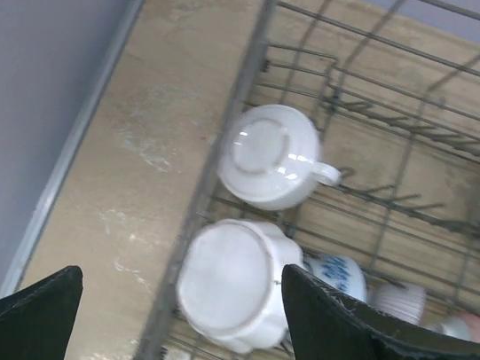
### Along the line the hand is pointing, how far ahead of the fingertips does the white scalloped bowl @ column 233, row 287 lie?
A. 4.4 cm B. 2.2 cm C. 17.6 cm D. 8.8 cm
D.

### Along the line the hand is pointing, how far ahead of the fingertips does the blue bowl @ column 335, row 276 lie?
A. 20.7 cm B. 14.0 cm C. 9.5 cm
C.

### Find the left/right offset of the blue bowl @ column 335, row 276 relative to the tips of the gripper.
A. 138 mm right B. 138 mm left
A.

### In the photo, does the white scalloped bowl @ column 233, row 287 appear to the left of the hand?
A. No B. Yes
A.

